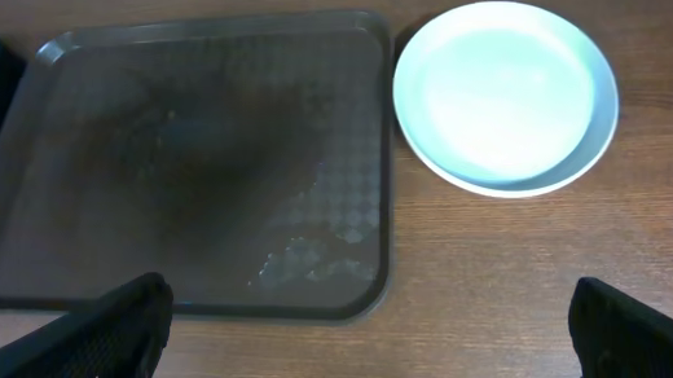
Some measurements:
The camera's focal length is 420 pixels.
Query: Relative to my gripper, is the white plate at column 507, row 97 on the left or the right? Reply in plain English.
Result: With the gripper as reference, the white plate at column 507, row 97 sits to the right.
Query: How far forward is the white plate at column 507, row 97, measured from the fingertips along where the gripper points? Reply in plain English.
Result: Projected onto the approach axis, the distance from the fingertips to the white plate at column 507, row 97 comes to 299 millimeters.
